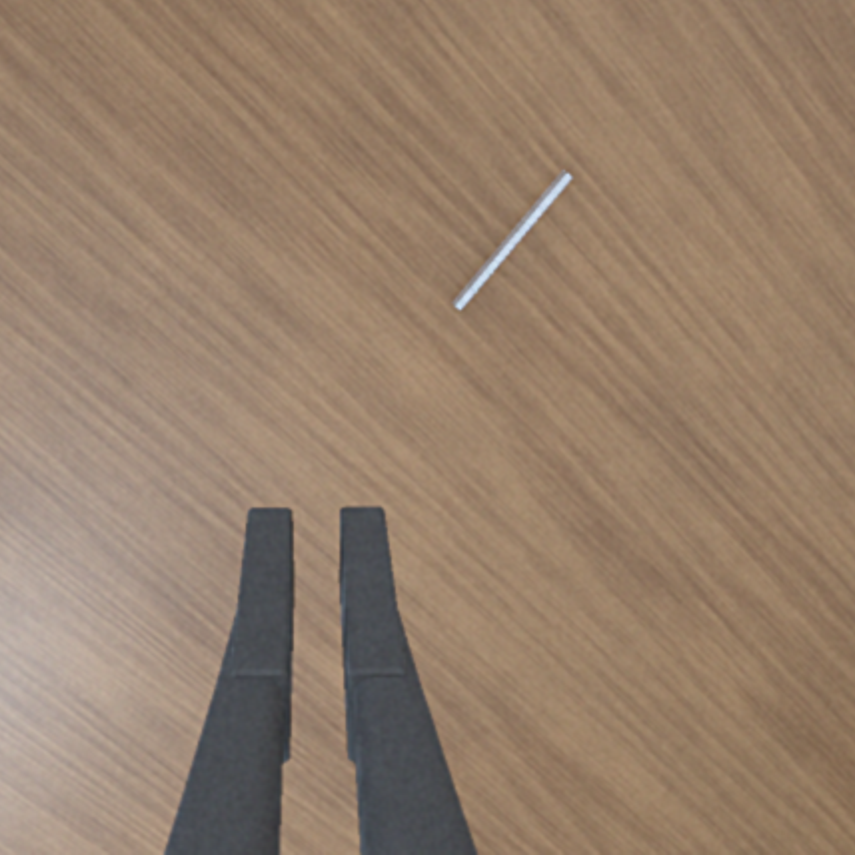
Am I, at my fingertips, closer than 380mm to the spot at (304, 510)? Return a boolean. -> True
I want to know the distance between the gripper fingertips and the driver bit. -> 220mm in a straight line.
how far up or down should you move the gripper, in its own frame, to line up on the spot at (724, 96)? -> Approximately 44mm up.
